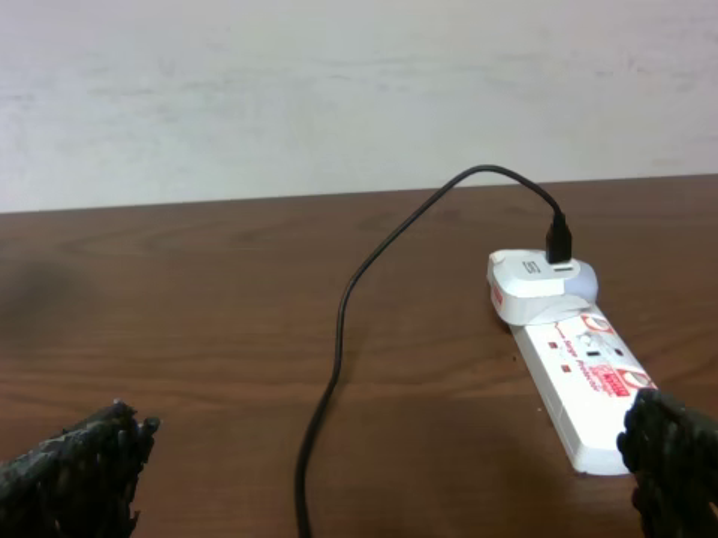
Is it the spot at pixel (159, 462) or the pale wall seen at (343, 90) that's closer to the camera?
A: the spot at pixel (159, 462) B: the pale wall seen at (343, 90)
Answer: A
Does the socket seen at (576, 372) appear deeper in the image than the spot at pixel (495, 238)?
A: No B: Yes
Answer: A
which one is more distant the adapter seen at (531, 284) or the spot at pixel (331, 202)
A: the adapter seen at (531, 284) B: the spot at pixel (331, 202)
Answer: B
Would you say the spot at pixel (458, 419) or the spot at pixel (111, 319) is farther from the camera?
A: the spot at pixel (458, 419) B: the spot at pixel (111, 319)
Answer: B
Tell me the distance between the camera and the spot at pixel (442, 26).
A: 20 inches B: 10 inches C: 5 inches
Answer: A
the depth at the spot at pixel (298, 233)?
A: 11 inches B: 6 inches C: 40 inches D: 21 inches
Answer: D
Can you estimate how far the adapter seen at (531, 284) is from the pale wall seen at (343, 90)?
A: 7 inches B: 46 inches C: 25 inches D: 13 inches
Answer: D
